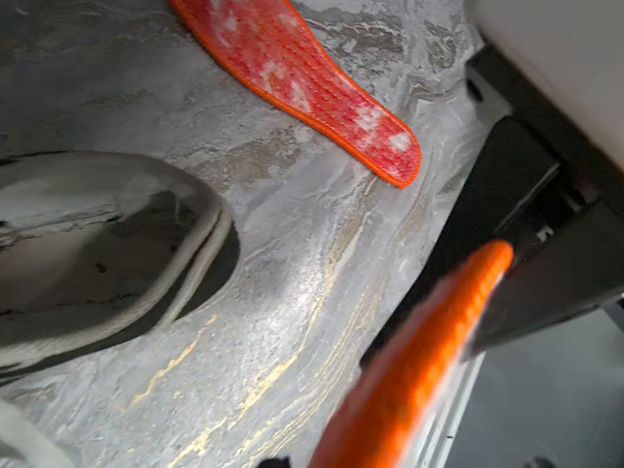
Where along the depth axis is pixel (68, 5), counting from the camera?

~283 mm

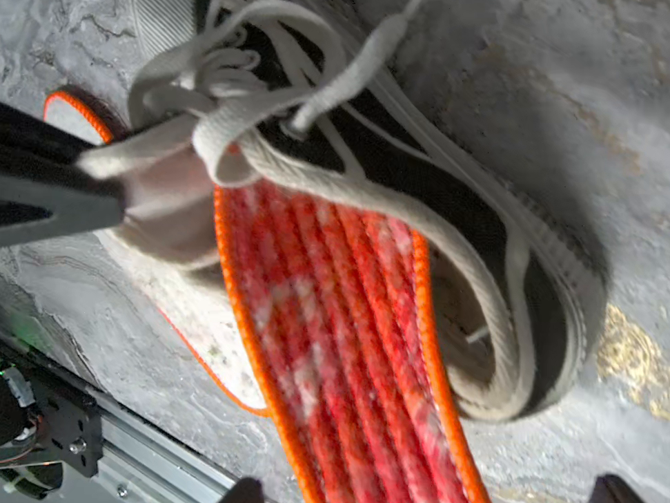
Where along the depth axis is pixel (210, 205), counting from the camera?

~164 mm

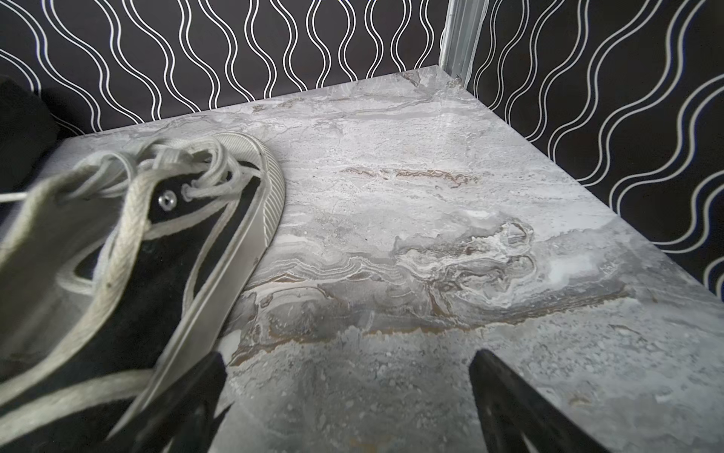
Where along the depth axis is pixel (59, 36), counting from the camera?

~312 mm

